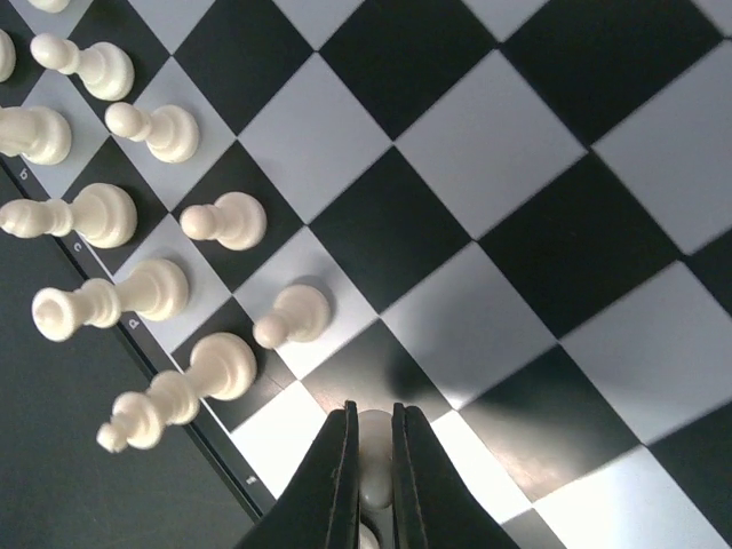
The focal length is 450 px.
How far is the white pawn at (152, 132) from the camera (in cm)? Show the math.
Actual span ≈ 2.3 cm
Opposite edges: (110, 131), (198, 135)
Span in the image = √((198 − 110)² + (135 − 131)²) = 88 px
Depth = focal length × actual span / span in the image = 450 × 2.3 / 88 = 11.8 cm
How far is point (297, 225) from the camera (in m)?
0.122
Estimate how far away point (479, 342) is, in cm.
11.2
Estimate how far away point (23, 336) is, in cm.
18.1
